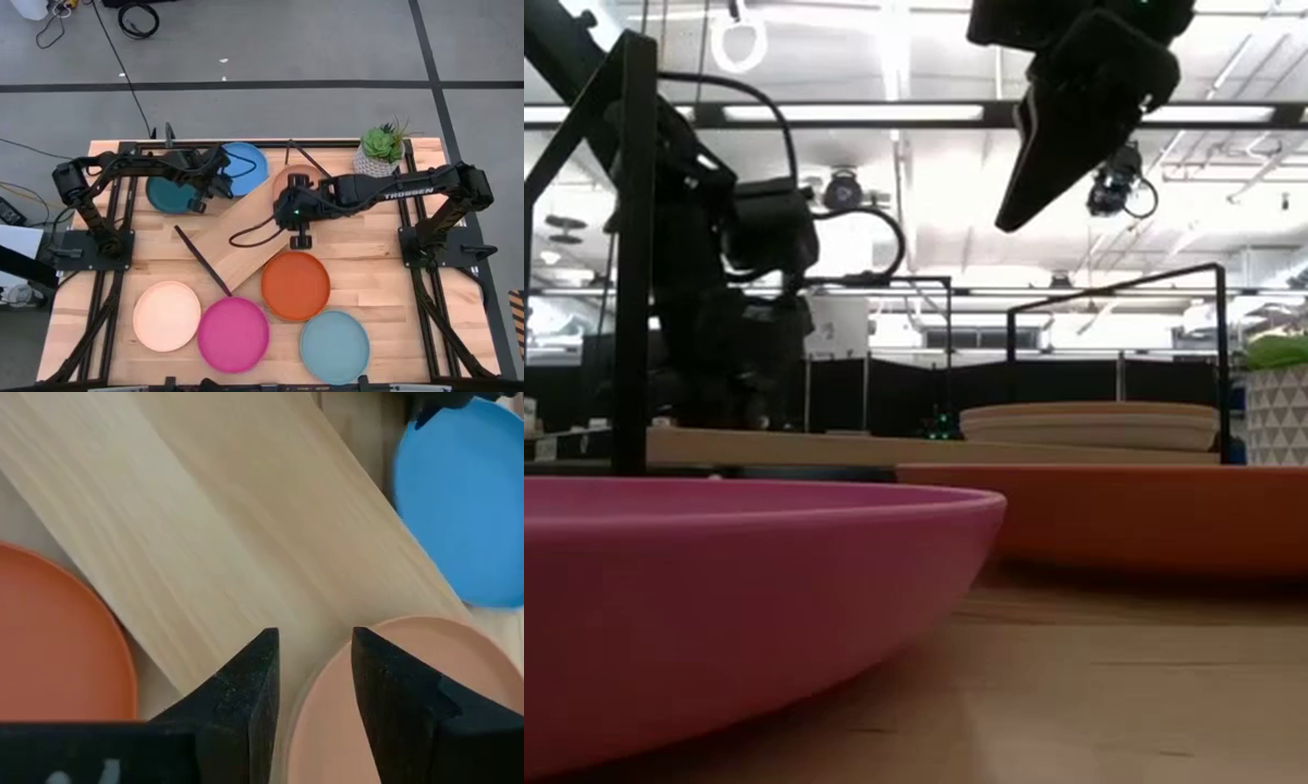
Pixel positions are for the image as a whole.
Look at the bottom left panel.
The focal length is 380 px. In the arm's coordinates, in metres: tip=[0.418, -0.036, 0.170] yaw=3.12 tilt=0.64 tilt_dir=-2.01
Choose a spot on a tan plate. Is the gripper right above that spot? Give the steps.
Tan plate: pixel (334, 723)
Where the gripper would land: (239, 652)
Error right in the image ≈ 0.062 m
Error up in the image ≈ -0.044 m
Image right, in the arm's axes = (cos(yaw), sin(yaw)) = (cos(3.12), sin(3.12)) = (-1.000, 0.022)
Image up, in the arm's axes = (-sin(yaw), cos(yaw)) = (-0.022, -1.000)
Move = error right × image right + error up × image up = 0.062 × (-1.000, 0.022) + (-0.044) × (-0.022, -1.000) = (-0.061, 0.045) m
New position = tip + move = (0.418, -0.036) + (-0.061, 0.045) = (0.357, 0.009) m
Length of the move = √((-0.061)² + 0.045²) = 0.076 m
Lined up (within 0.02 m)? 0.076 ≥ 0.02, so no
